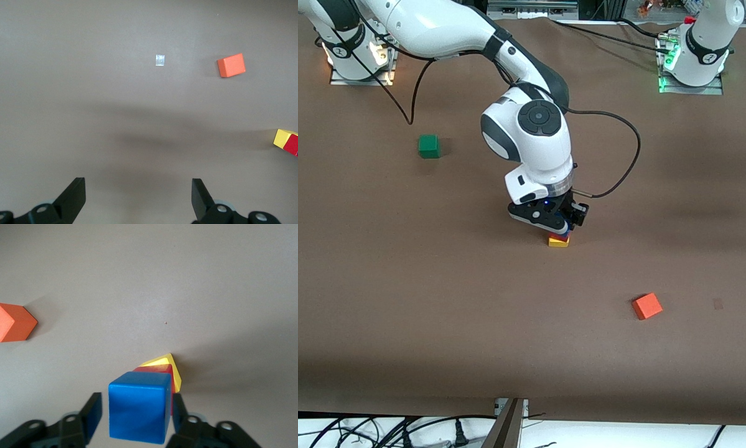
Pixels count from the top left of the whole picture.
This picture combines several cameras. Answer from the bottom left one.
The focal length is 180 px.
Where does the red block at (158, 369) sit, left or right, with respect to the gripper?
Right
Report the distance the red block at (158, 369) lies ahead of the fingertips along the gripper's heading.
Roughly 5.2 cm
